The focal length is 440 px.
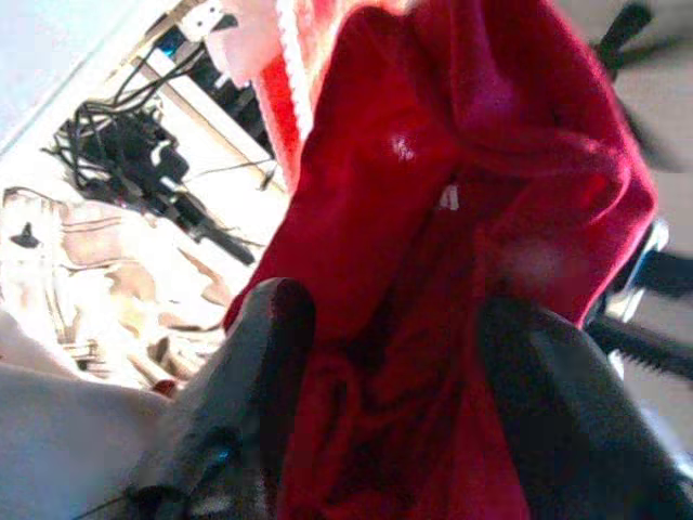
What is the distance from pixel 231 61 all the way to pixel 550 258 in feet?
1.085

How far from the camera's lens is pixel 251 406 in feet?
0.204

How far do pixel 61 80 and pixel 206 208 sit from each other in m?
0.516

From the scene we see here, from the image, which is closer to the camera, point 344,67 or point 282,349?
point 282,349

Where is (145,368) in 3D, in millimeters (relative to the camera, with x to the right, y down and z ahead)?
(-167, 87, 354)

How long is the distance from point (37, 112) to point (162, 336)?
21.6 centimetres

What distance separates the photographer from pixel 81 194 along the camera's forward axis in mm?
509

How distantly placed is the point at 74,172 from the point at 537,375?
57.6cm

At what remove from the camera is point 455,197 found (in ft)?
0.354

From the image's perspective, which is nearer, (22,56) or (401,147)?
(401,147)

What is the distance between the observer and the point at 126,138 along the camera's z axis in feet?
1.940

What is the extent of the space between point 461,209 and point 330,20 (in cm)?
23.1

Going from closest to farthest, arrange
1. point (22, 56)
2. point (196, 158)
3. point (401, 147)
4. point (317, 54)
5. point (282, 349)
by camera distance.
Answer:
point (282, 349) < point (401, 147) < point (22, 56) < point (317, 54) < point (196, 158)

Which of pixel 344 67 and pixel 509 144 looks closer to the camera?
pixel 509 144

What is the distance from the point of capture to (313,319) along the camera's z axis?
10.1 centimetres

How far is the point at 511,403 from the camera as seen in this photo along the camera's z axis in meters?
0.078

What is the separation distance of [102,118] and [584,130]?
0.627 meters

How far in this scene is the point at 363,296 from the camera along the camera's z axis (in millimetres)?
125

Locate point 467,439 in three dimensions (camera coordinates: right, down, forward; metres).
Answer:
(0.025, 0.039, 0.095)

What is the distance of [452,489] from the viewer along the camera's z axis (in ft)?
0.316

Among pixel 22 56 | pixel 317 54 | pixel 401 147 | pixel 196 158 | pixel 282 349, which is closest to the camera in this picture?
pixel 282 349

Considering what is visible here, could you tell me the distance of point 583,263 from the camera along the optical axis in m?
0.089

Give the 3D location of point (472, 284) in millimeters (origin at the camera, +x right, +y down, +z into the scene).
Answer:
(30, 6, 106)
